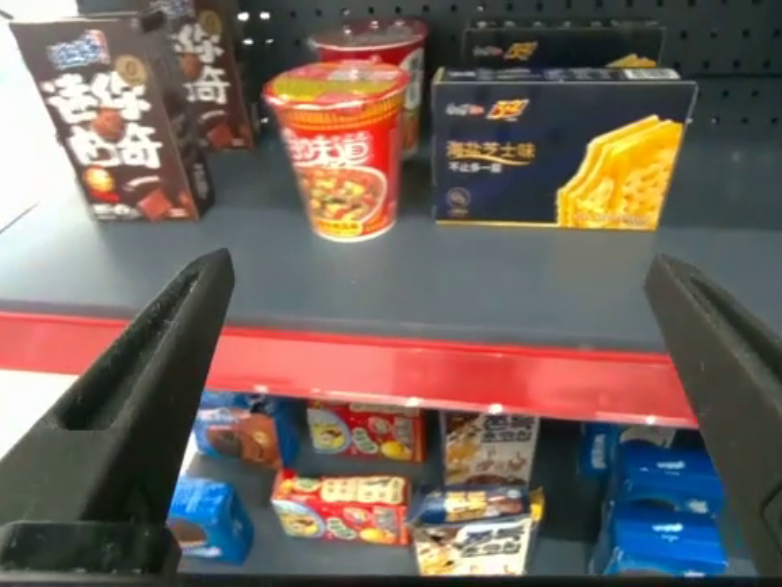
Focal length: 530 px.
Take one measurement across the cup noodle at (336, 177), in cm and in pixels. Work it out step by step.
Actual size ≈ 12.3 cm
Endpoints: (336, 62), (336, 240)
Apparent size = 240 − 62 = 178 px
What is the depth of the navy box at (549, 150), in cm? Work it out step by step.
Actual size ≈ 15.8 cm
Endpoints: (432, 150), (678, 150)
Apparent size = 678 − 432 = 246 px
Depth = focal length × actual size ÷ apparent size = 530 × 15.8 ÷ 246 = 34.0 cm
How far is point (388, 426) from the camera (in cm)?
65.0
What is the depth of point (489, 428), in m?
0.60
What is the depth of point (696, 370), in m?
0.10
